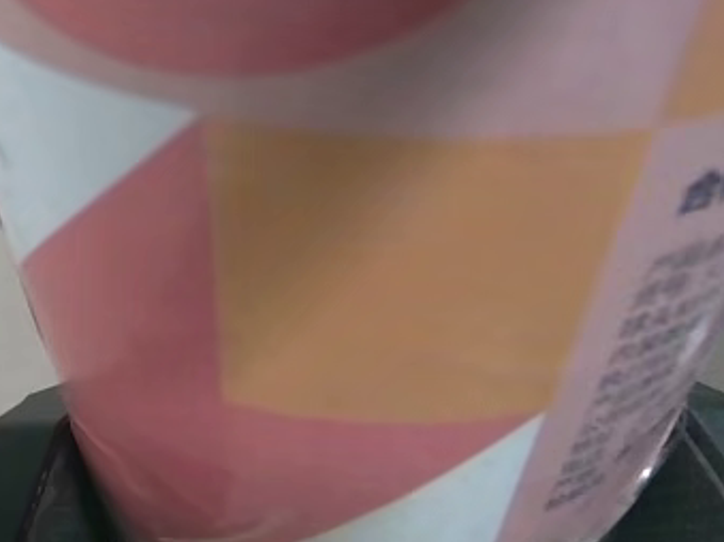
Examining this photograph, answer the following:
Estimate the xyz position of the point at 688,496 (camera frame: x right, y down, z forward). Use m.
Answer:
(0.027, 0.019, 0.070)

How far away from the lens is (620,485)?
64 mm

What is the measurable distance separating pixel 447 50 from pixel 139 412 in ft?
0.101

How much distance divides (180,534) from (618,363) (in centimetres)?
3.4

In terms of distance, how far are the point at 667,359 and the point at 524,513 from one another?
0.045 ft

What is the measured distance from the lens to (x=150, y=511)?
6.1 centimetres

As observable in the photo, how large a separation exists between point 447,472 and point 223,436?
0.014 m

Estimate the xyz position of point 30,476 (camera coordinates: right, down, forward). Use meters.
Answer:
(-0.026, 0.016, 0.063)

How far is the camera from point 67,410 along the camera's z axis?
6.9 centimetres

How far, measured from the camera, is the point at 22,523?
0.059 meters

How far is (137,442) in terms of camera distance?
57 millimetres

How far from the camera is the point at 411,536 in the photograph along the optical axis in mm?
55

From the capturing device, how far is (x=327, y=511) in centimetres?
5.4

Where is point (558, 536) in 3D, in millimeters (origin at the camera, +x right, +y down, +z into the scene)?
(15, 20, 62)

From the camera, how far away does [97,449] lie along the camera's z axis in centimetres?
6.2

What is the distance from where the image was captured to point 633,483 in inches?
2.61
